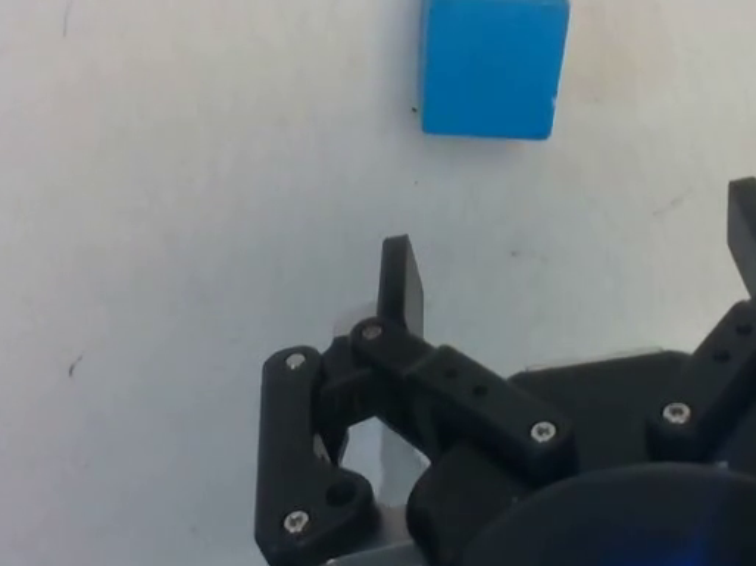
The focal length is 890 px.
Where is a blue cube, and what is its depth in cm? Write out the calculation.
Position in the image: (493, 40)
Edges: (421, 59), (561, 62)
Apparent span = √((561 - 421)² + (62 - 59)²) = 140 px
Real span ≈ 4.9 cm
Distance from the camera = focal length × real span / apparent span = 890 × 4.9 / 140 = 31.1 cm
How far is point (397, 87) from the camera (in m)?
0.369
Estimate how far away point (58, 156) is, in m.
0.380
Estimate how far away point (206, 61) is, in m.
0.359
